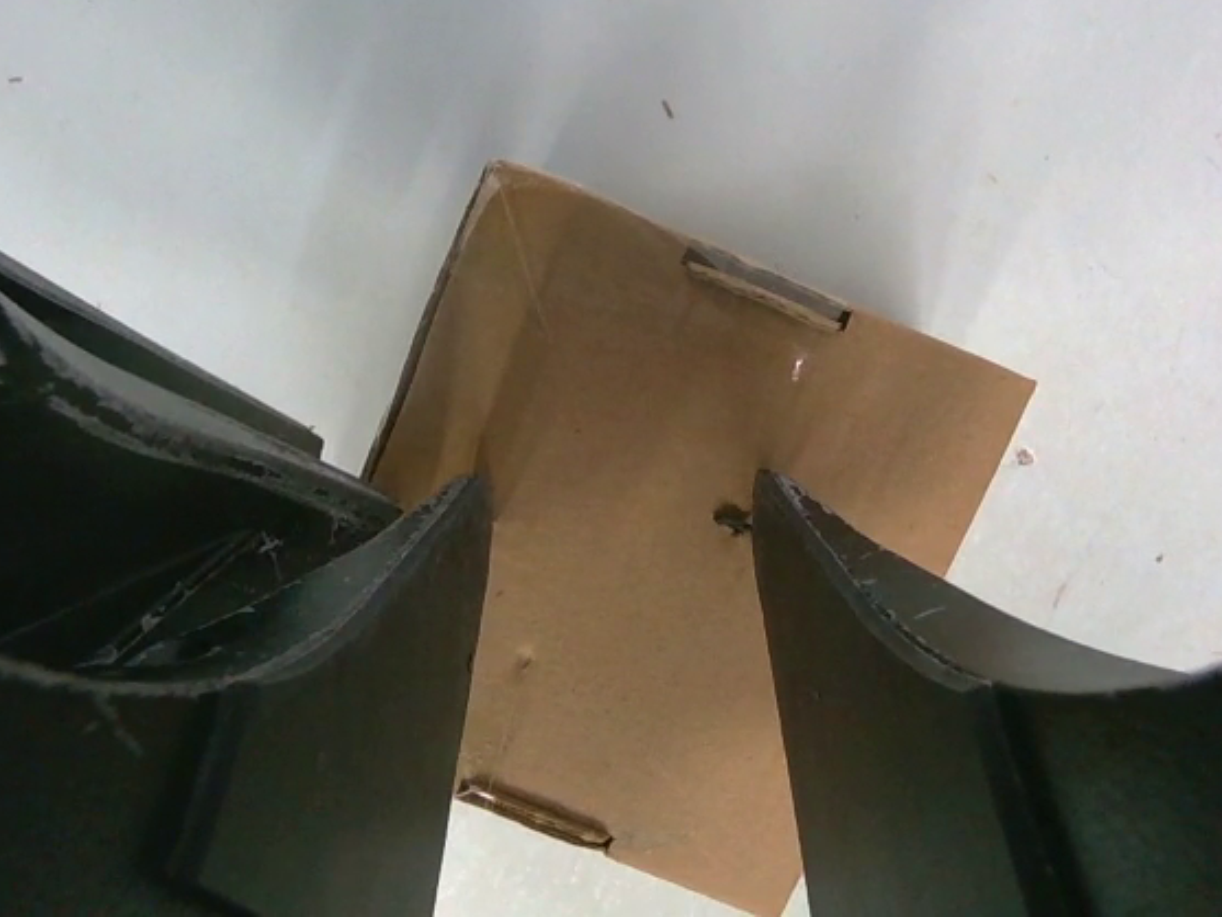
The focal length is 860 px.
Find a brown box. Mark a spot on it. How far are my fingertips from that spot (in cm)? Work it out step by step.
Where the fingertips would meet: pixel (617, 493), depth ≈ 14.9 cm
Brown box: pixel (611, 367), depth ≈ 14.9 cm
Ahead = object depth − fingertip depth = 14.9 − 14.9 = 0.0 cm
Right of the fingertips ≈ -0.1 cm
Down from the fingertips ≈ -2.2 cm
Total distance = √(ahead² + right² + down²) = √(0.0² + (-0.1)² + (-2.2)²) = 2.2 cm
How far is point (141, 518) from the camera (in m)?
0.099
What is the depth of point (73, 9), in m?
0.199
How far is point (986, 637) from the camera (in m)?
0.077
